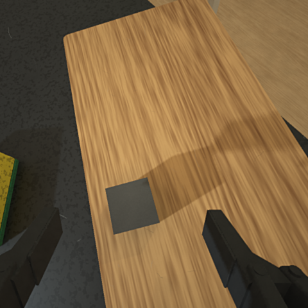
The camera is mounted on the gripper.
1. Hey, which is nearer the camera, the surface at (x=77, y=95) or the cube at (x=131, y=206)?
the cube at (x=131, y=206)
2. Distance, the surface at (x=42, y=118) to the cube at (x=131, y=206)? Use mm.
177 millimetres
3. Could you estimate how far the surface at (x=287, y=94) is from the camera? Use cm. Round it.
130 centimetres
